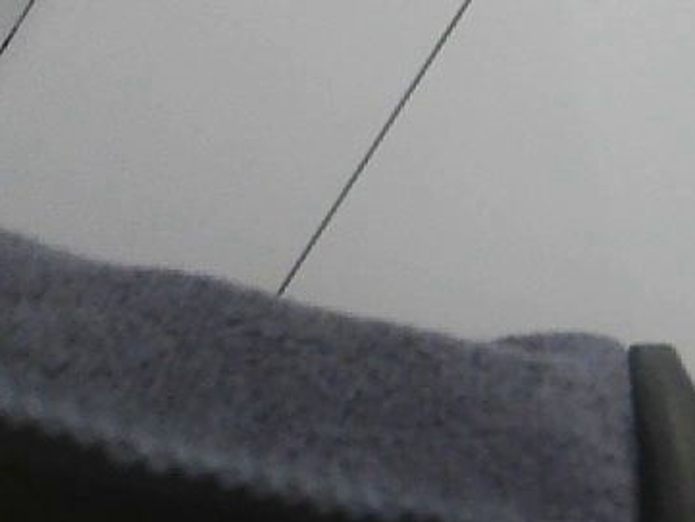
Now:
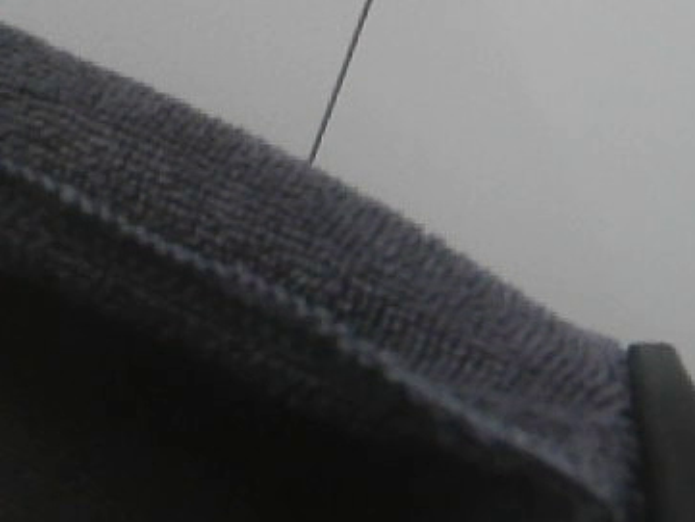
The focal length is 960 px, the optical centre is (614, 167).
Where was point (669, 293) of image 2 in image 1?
[688, 345]
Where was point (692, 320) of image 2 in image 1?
out of view
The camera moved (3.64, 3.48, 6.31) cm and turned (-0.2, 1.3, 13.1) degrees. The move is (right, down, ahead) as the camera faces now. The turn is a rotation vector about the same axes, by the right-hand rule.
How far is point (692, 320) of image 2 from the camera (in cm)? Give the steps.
Match in image 1: out of view, so can't triangulate
Estimated depth ≈ 80.9 cm
